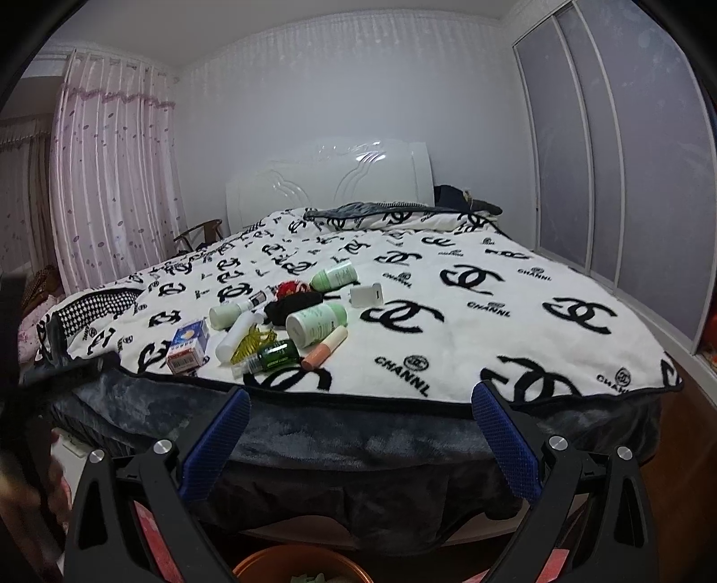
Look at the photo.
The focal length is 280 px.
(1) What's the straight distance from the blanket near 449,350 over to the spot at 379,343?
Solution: 8.3 centimetres
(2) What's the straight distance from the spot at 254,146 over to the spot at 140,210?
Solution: 114.3 centimetres
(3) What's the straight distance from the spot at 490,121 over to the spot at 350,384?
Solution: 262.9 centimetres
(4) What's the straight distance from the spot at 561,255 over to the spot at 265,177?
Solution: 266.0 centimetres
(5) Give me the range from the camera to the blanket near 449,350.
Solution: About 29.8 centimetres from the camera.
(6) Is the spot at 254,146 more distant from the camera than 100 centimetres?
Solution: Yes
